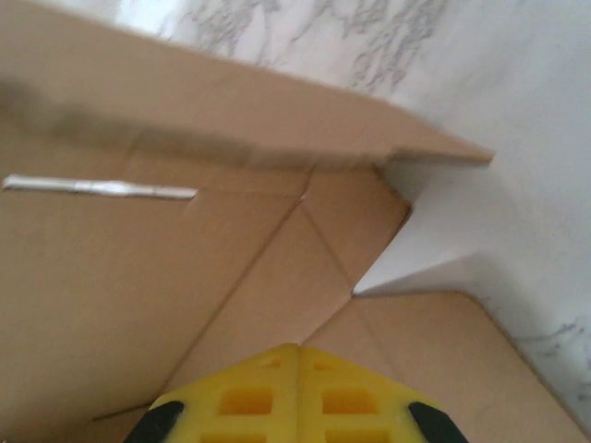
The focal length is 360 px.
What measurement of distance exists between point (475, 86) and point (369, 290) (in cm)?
8.1

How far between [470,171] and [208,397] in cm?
9.8

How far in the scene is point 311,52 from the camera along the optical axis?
0.522ft

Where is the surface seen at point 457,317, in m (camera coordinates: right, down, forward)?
(0.053, 0.031, 0.118)

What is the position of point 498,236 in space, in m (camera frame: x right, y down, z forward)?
(0.061, 0.004, 0.109)

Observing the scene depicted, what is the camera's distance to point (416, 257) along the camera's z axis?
130mm

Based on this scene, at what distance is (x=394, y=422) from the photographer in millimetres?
58

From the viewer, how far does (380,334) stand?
0.454ft

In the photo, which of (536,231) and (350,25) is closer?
(536,231)

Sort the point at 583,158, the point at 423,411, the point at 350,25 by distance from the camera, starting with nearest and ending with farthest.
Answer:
the point at 423,411, the point at 583,158, the point at 350,25

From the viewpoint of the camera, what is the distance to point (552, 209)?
99mm

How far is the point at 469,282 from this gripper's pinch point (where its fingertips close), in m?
0.063

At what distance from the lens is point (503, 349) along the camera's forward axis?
0.357ft

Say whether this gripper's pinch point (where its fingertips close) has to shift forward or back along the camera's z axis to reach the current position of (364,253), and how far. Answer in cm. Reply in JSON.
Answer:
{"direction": "forward", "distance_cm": 4.9}

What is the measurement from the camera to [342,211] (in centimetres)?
14.0

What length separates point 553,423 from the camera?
0.100 metres

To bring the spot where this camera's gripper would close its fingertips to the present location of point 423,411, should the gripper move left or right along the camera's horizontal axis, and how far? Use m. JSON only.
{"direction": "right", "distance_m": 0.021}

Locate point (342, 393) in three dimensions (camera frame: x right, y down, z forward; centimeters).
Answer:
(0.9, 3.3, 7.0)

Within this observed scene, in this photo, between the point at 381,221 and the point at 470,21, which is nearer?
the point at 470,21

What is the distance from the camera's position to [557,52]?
0.095 metres

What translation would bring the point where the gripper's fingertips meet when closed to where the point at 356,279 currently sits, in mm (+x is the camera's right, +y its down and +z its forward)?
(24, -14, 55)

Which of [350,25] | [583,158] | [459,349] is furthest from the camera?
[350,25]

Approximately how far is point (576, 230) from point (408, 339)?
63 millimetres

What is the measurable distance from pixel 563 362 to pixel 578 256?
0.030 metres

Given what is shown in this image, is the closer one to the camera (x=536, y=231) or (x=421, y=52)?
(x=536, y=231)

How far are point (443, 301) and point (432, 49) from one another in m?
0.084

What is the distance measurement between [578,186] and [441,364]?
0.068 m
